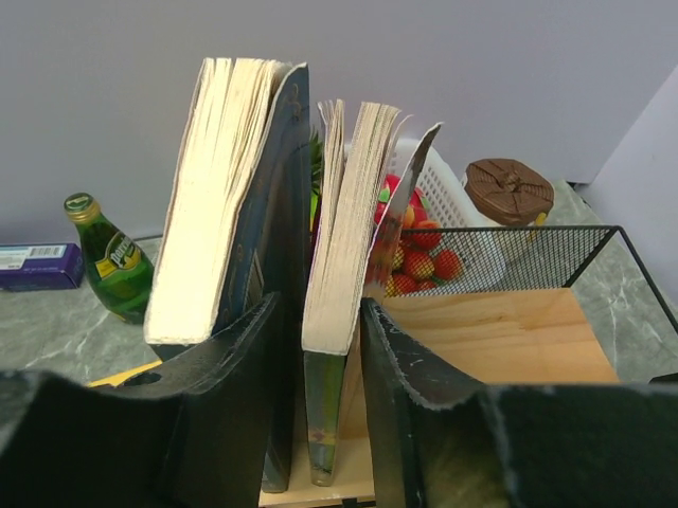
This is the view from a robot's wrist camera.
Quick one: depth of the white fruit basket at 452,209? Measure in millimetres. About 545 mm
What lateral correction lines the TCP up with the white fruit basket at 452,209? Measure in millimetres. 153 mm to the right
